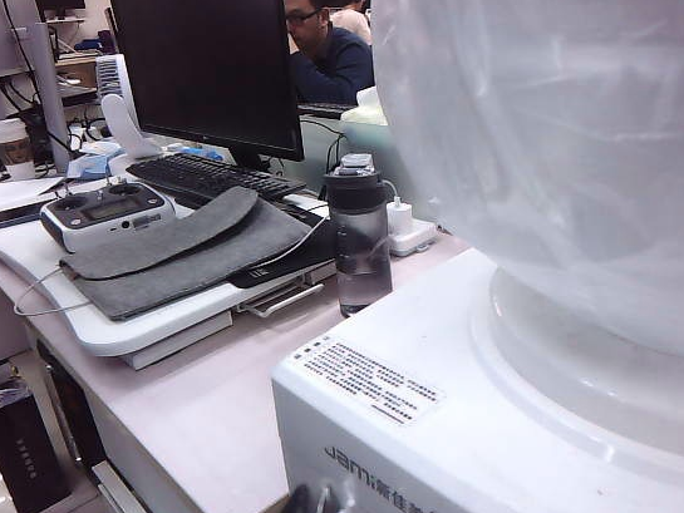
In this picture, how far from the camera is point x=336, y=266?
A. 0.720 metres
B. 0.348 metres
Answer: A. 0.720 metres
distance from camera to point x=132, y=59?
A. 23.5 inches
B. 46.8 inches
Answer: B. 46.8 inches
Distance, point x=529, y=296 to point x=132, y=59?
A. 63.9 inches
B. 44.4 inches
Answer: B. 44.4 inches
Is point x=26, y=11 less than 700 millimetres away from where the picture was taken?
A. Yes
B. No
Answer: B. No
